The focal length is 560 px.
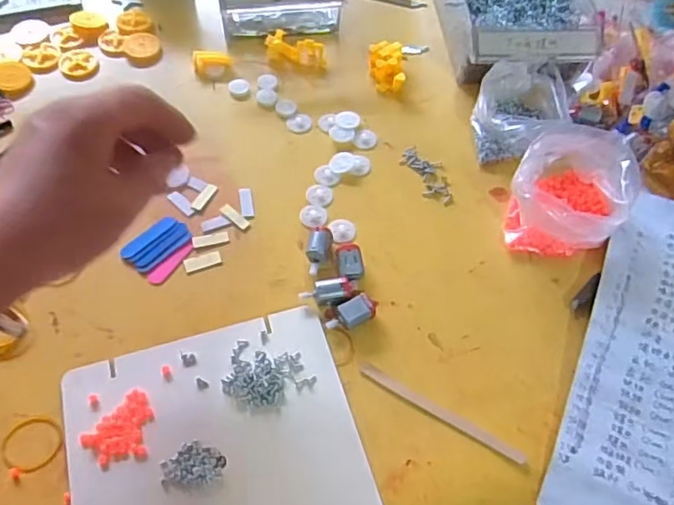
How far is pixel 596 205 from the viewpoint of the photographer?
0.462 m

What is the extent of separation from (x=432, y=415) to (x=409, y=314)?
0.076 meters

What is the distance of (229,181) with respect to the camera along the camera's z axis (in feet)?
1.568

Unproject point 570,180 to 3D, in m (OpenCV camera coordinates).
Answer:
(0.201, -0.062, 0.483)

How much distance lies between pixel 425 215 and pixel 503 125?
0.108 meters

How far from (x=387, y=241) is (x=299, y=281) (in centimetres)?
8.1

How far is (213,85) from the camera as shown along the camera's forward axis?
543 mm

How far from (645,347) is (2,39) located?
634 millimetres

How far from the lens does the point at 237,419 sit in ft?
1.209

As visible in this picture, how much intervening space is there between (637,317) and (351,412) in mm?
222

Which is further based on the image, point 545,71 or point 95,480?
point 545,71

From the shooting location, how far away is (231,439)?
362mm

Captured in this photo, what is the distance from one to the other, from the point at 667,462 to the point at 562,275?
0.145 metres

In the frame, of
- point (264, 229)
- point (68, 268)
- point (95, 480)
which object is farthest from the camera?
point (264, 229)

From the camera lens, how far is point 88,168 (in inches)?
10.85

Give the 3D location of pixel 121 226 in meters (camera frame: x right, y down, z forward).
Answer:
(-0.111, -0.014, 0.289)

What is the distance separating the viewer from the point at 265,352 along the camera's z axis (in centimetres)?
39.3

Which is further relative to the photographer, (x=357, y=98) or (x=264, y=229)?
(x=357, y=98)

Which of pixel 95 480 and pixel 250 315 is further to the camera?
pixel 250 315

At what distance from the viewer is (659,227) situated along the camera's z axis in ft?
1.491

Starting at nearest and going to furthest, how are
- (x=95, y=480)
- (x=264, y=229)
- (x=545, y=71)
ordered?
(x=95, y=480) → (x=264, y=229) → (x=545, y=71)

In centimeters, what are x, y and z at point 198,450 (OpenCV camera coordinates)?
(-8.7, 12.5, 35.6)

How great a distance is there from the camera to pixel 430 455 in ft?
1.199
